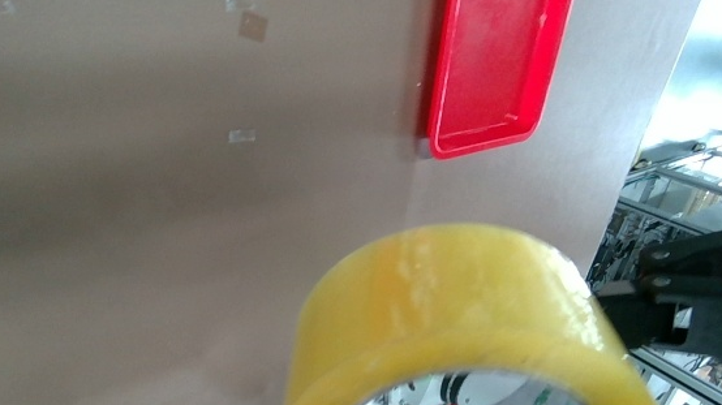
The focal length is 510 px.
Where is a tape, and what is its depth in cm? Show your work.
Location: (480, 300)
Edge pixels: (290, 379), (642, 381)
Apparent size = sqrt((642 - 290)^2 + (381 - 379)^2) = 352 px
Real size: about 12.5 cm
Distance = focal length * real size / apparent size = 510 * 12.5 / 352 = 18.1 cm
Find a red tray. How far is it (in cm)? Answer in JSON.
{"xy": [508, 4], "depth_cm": 72.4}
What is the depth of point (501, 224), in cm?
100.9
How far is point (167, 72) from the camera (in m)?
0.49
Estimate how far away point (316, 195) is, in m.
0.68
